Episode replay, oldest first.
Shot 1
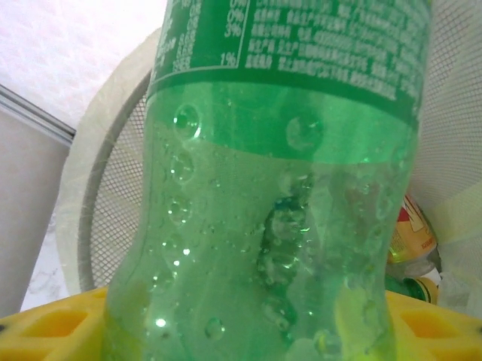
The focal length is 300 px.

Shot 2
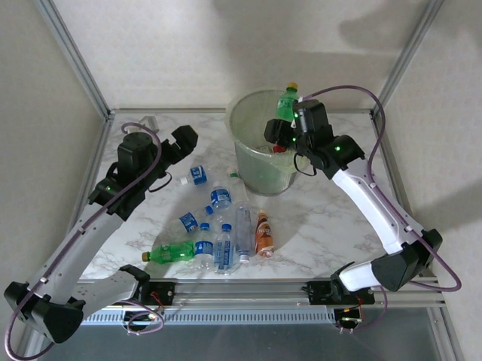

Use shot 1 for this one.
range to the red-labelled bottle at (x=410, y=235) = 301 mm
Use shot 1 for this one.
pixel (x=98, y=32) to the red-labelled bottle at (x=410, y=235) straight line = 556 mm
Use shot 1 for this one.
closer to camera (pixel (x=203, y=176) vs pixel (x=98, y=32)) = pixel (x=203, y=176)
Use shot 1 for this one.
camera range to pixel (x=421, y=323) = 70 mm
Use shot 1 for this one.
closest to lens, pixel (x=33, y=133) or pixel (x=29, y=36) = pixel (x=29, y=36)
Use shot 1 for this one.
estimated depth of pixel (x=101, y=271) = 179 mm
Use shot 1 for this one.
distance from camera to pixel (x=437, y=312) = 71 mm
